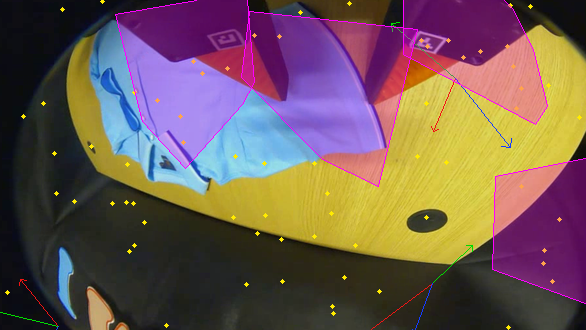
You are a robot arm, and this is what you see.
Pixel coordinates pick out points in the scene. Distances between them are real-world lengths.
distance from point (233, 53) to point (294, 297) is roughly 334 mm
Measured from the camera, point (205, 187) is 295 mm away.
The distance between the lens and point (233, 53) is 88 mm.
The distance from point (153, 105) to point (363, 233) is 349 mm.
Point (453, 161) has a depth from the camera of 153 mm.
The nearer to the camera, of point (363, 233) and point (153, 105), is point (153, 105).
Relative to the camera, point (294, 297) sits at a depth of 254 mm.
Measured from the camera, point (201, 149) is 244 mm away.
